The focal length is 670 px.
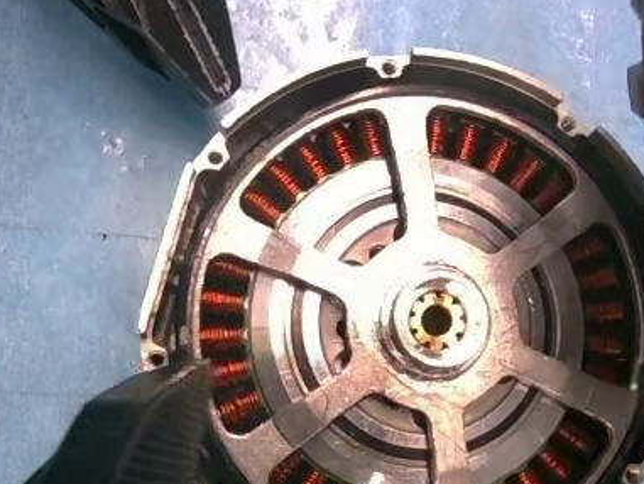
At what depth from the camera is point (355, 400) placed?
0.115 m

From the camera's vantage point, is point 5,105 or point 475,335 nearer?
point 475,335

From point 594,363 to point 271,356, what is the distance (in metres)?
0.059

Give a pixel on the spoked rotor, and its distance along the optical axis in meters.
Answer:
(433, 317), 0.114 meters

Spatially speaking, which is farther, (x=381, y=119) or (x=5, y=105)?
(x=5, y=105)

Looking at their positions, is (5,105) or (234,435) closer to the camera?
(234,435)

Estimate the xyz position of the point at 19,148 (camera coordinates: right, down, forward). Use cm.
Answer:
(-6.3, -1.9, 14.4)

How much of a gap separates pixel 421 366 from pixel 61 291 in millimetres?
76

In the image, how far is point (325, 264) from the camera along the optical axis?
4.47 inches

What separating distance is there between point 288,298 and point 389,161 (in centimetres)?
3.0

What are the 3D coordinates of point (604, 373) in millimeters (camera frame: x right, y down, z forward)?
(52, 24, 119)

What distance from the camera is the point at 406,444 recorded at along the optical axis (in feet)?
0.382

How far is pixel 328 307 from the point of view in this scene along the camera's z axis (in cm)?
11.6

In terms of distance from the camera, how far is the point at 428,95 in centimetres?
11.9

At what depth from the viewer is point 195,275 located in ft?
0.363

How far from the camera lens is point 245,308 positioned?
0.375ft

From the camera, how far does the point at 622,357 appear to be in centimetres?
11.6
